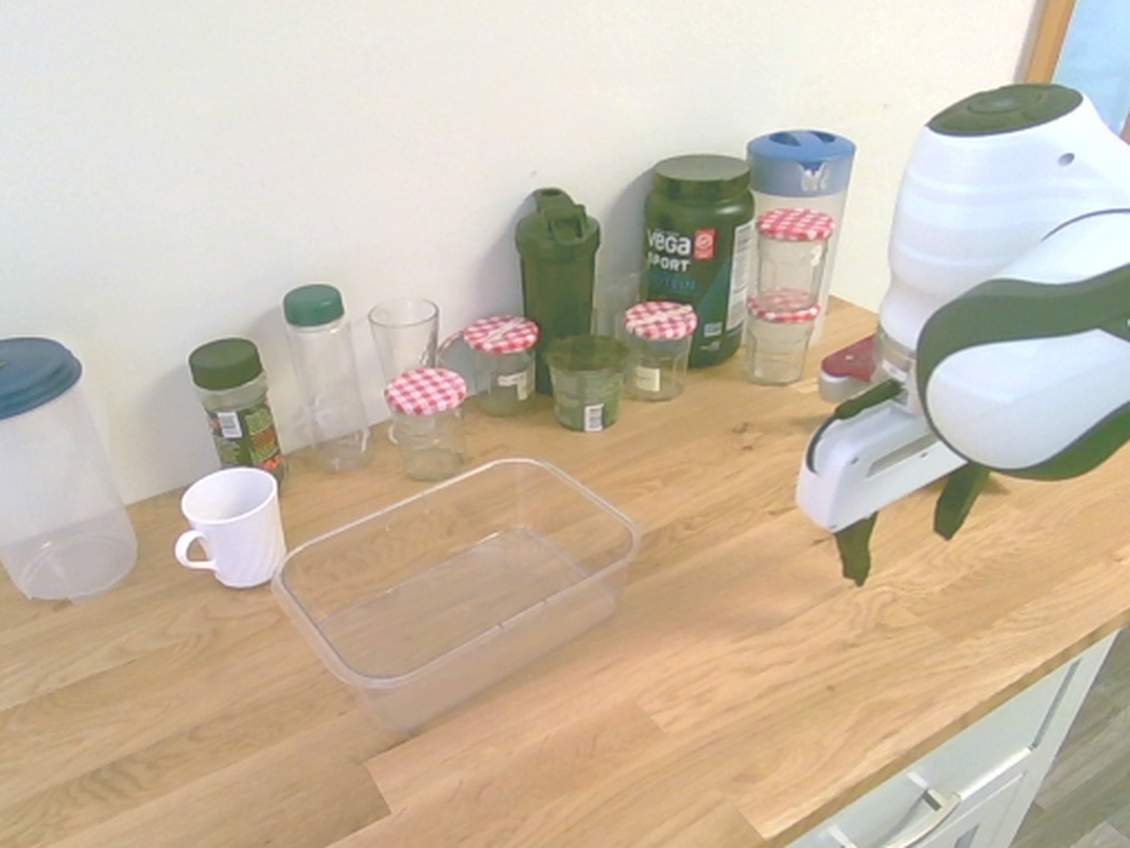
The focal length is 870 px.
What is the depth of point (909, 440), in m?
0.55
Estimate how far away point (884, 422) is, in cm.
53.9
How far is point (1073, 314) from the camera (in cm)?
34.9
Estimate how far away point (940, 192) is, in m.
0.45
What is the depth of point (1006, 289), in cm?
37.3
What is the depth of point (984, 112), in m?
0.43
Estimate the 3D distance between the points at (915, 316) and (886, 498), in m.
0.13
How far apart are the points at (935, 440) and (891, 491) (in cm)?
4.2
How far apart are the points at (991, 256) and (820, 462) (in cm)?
14.9
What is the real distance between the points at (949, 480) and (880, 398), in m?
0.16
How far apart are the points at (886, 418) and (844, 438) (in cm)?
3.1
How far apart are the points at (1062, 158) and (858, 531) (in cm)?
26.2
